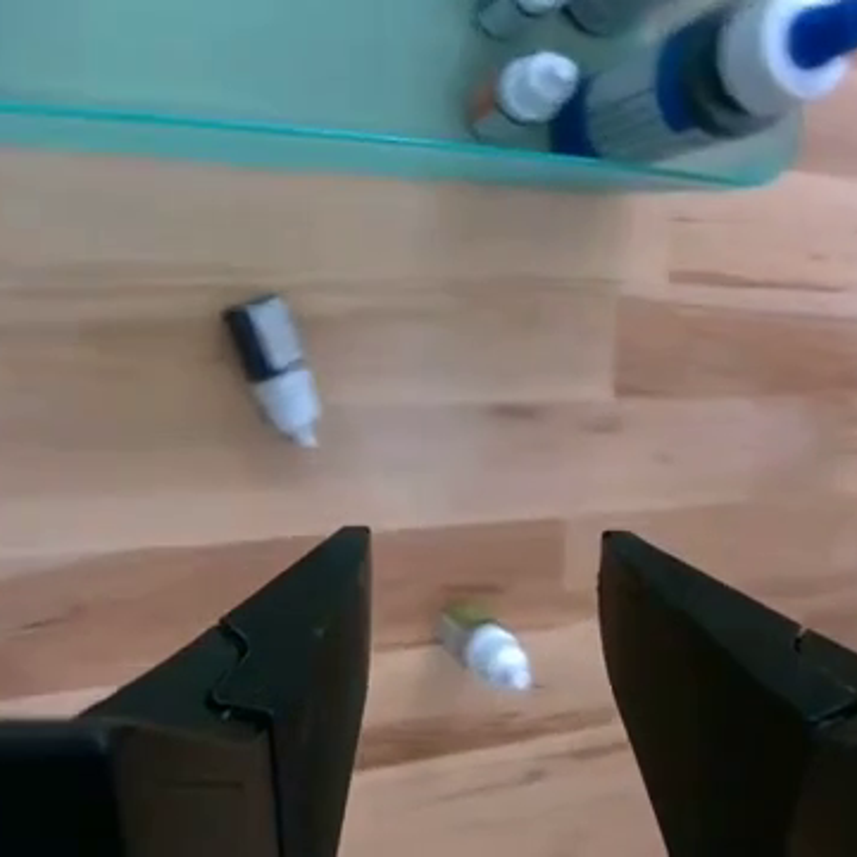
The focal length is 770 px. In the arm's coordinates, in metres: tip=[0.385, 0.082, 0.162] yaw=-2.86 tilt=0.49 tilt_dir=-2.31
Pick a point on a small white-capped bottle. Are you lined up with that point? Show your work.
Small white-capped bottle: pixel (477, 641)
Going straight down, the gripper lands at: (264, 451)
Offset right in the image ≈ 0.060 m
Offset up in the image ≈ -0.061 m
Image right, in the arm's axes = (cos(yaw), sin(yaw)) = (cos(-2.86), sin(-2.86)) = (-0.961, -0.278)
Image up, in the arm's axes = (-sin(yaw), cos(yaw)) = (0.278, -0.961)
Move = offset right · image right + offset up · image up = 0.060 · (-0.961, -0.278) + (-0.061) · (0.278, -0.961) = (-0.075, 0.042) m
Goal = tip + move = (0.385, 0.082) + (-0.075, 0.042) = (0.310, 0.124) m
Distance to move = √((-0.075)² + 0.042²) = 0.086 m
Lined up (within 0.02 m)? 0.086 ≥ 0.02, so no
